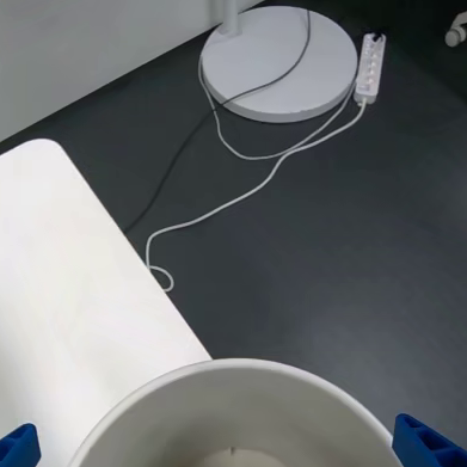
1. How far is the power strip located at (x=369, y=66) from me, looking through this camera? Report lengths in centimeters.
167.8cm
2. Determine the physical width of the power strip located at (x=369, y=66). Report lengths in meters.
0.080m
